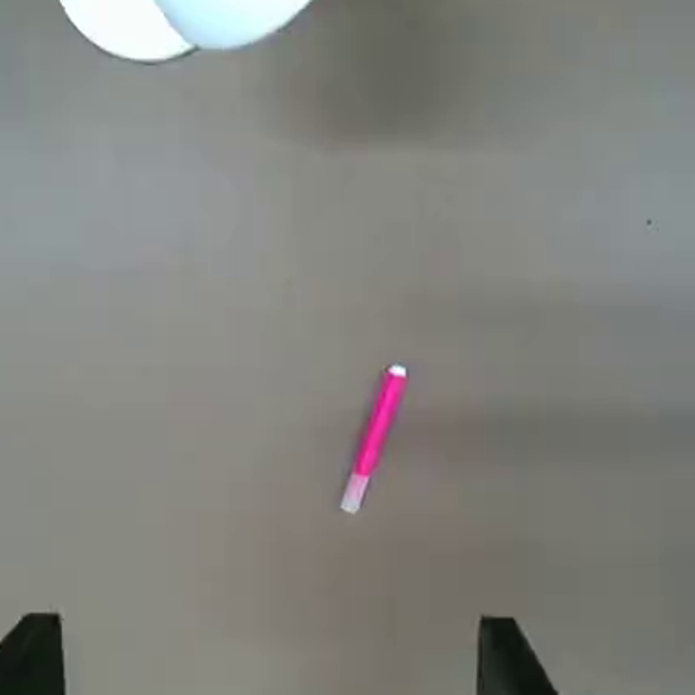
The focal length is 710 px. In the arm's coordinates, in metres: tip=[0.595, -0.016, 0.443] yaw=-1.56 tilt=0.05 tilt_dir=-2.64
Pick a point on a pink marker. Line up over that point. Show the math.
Pink marker: pixel (392, 392)
Spot straight below the gripper: (297, 366)
Error right in the image ≈ 0.078 m
Error up in the image ≈ -0.021 m
Image right, in the arm's axes = (cos(yaw), sin(yaw)) = (cos(-1.56), sin(-1.56)) = (0.011, -1.000)
Image up, in the arm's axes = (-sin(yaw), cos(yaw)) = (1.000, 0.011)
Move = error right × image right + error up × image up = 0.078 × (0.011, -1.000) + (-0.021) × (1.000, 0.011) = (-0.020, -0.078) m
Goal = tip + move = (0.595, -0.016) + (-0.020, -0.078) = (0.575, -0.094) m
Length of the move = √((-0.020)² + (-0.078)²) = 0.081 m
Already lined up (within 0.02 m)? 0.081 ≥ 0.02, so no
